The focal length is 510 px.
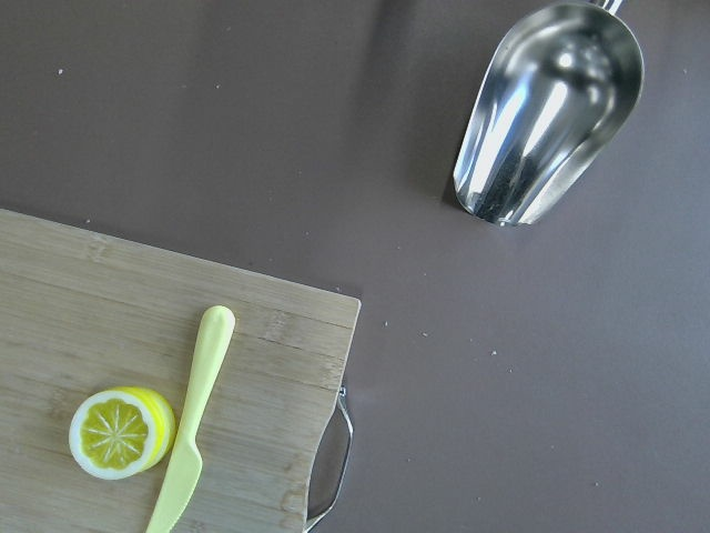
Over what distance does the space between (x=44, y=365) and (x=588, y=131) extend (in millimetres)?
401

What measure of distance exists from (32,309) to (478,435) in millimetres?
325

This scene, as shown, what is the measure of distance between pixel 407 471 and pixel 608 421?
0.492ft

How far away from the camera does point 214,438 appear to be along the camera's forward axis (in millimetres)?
352

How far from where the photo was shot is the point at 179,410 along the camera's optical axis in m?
0.352

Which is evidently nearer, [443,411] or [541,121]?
[541,121]

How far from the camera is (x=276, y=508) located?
0.354 metres

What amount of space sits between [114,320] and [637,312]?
0.369m

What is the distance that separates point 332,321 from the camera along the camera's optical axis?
13.92 inches

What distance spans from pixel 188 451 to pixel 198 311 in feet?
0.308

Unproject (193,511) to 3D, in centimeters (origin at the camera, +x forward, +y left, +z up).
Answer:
(35.3, 11.2, -17.0)

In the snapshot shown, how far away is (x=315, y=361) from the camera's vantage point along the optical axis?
0.354m

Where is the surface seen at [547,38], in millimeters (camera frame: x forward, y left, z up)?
(337, -126, 149)

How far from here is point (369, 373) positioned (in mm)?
370

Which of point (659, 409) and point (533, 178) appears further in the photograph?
point (659, 409)

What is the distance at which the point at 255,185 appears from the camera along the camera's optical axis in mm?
369

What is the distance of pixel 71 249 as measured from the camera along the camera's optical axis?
35.2 centimetres

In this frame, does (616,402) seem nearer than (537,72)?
No

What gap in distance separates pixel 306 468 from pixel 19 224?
0.849 feet

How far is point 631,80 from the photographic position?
0.331m

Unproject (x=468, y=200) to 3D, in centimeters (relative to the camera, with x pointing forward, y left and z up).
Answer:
(35.8, -7.8, 4.5)
